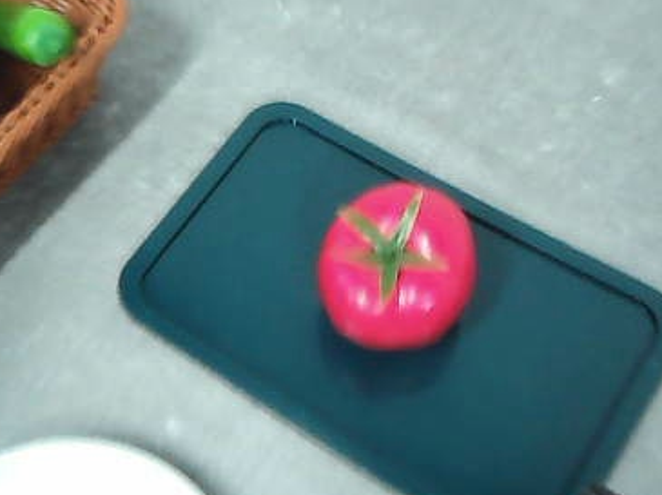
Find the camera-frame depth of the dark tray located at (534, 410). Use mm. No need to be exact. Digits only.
408

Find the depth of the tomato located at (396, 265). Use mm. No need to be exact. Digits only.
375

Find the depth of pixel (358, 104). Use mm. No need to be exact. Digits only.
497

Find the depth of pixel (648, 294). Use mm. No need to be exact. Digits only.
433

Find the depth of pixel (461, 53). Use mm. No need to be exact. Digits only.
514

